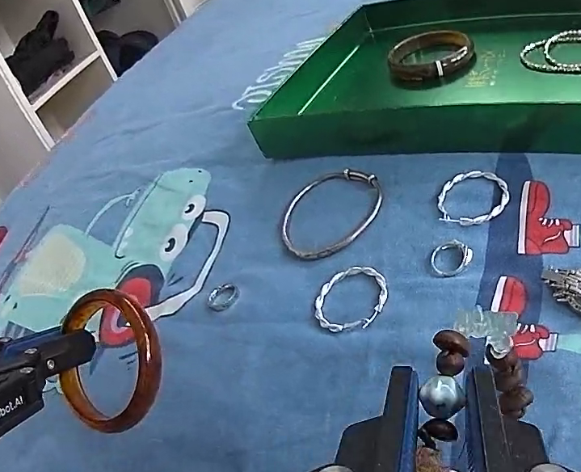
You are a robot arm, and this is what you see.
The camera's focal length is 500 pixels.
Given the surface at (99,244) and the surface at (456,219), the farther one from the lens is the surface at (99,244).
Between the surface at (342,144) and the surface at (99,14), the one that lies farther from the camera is the surface at (99,14).
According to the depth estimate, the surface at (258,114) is 0.38 meters from the camera.
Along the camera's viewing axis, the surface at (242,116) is 0.47 meters out.
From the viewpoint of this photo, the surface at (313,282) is 0.28 meters away.
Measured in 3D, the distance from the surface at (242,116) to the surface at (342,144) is 0.17 meters.
